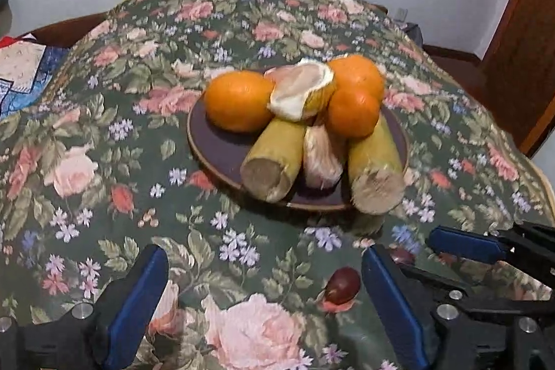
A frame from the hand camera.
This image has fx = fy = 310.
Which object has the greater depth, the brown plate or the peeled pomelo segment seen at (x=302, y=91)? My answer is the brown plate.
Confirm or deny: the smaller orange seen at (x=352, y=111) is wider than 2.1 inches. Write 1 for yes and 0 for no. 0
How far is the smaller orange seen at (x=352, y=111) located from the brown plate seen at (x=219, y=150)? They're about 4.1 inches apart.
